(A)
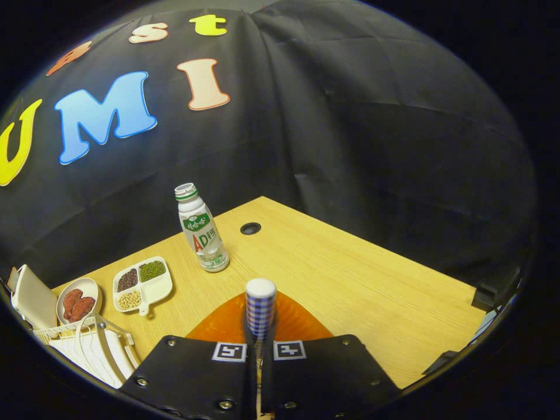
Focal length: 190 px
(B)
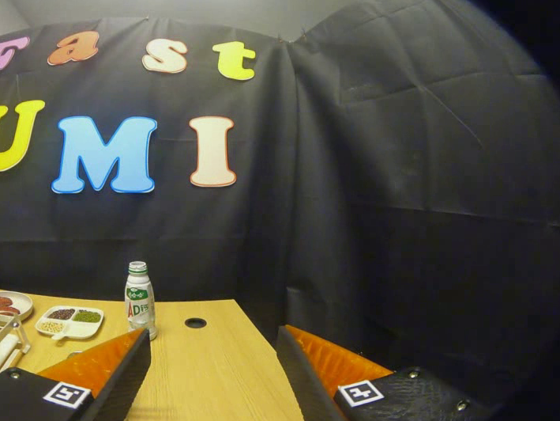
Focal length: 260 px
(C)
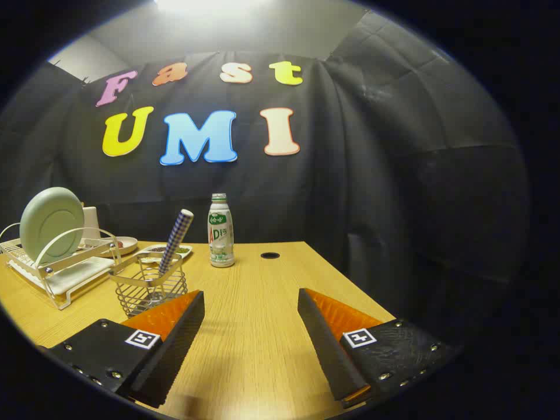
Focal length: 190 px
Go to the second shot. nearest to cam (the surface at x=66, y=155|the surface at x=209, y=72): the surface at x=66, y=155
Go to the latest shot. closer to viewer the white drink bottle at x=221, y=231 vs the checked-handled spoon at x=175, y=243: the checked-handled spoon
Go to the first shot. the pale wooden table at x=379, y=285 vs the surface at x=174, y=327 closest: the surface at x=174, y=327
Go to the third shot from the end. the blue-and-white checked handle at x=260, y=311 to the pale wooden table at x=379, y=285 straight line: 300 mm
